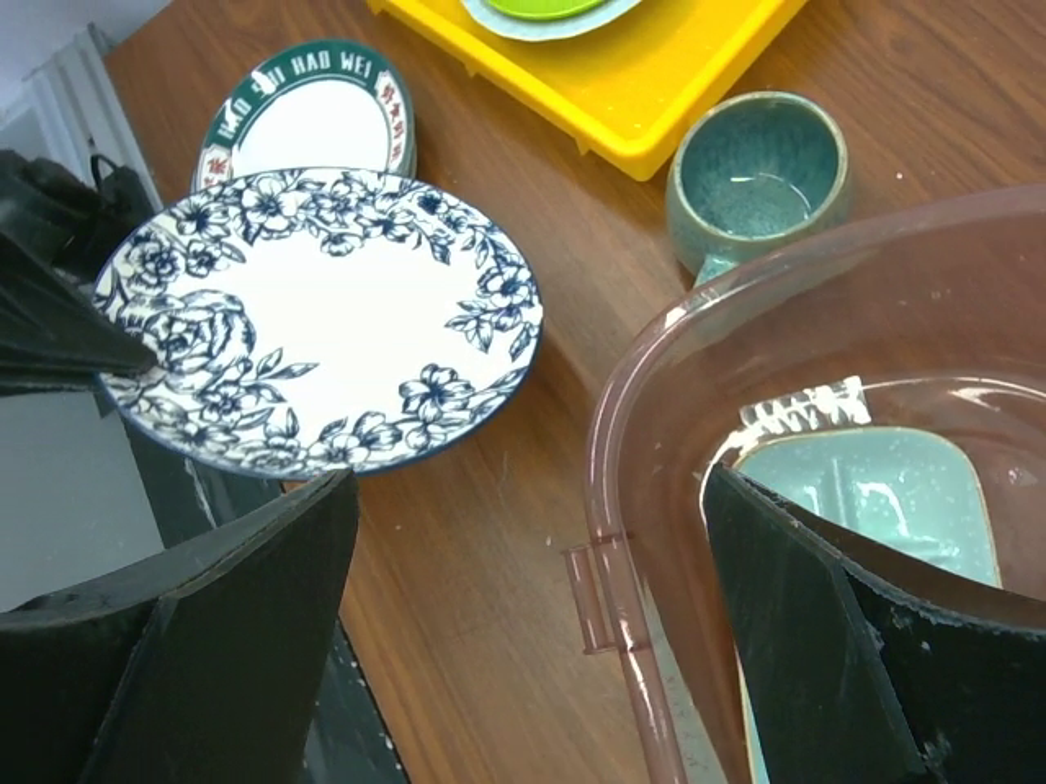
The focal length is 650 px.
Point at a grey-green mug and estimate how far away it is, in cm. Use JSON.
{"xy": [760, 170], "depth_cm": 41.5}
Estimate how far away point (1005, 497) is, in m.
0.358
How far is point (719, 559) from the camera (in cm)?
13.6
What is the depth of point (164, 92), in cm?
61.9
